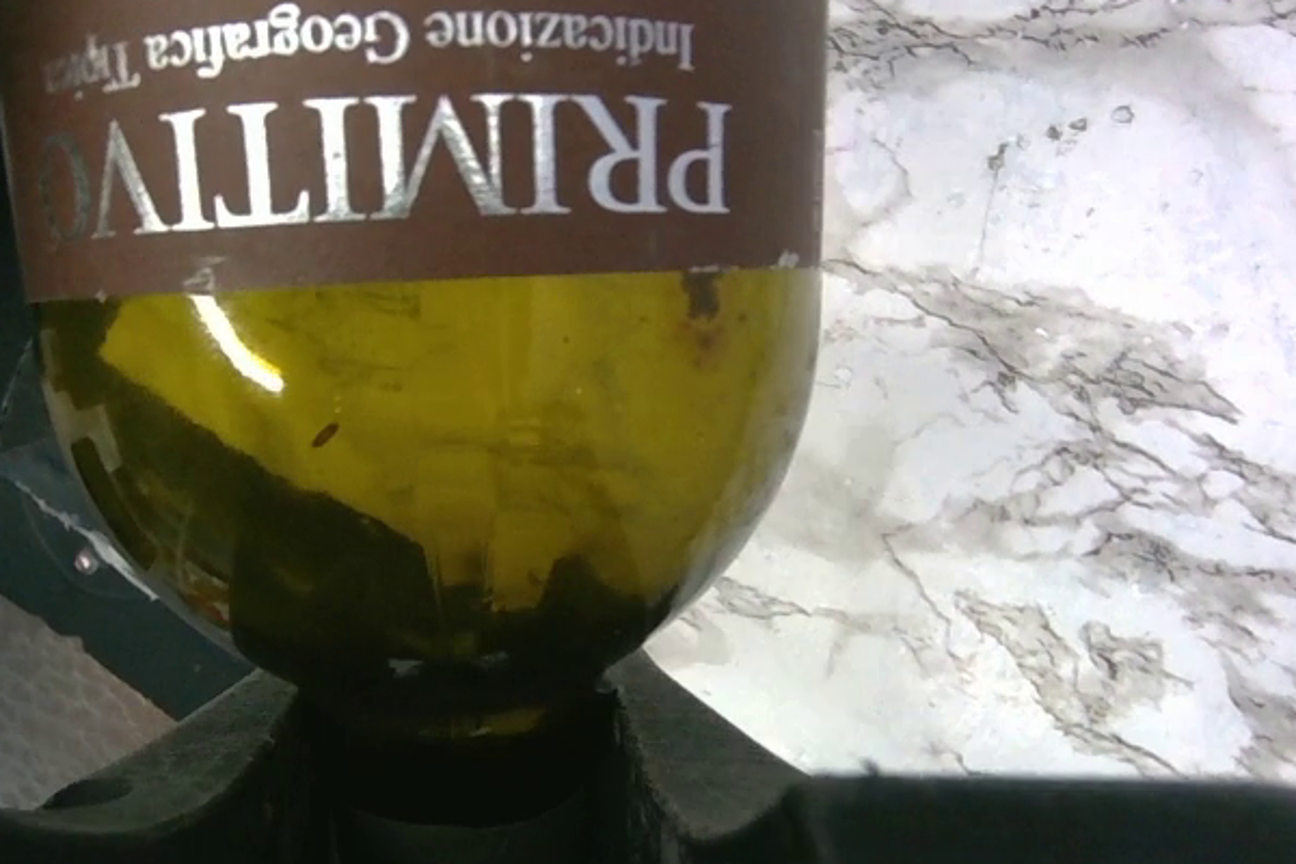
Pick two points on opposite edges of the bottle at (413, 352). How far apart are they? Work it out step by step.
Real size ≈ 7.4 cm
Edges: (42, 352), (815, 352)
Apparent size = 815 - 42 = 773 px
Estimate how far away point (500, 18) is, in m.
0.070
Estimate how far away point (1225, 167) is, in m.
0.281
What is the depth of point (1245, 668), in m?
0.302
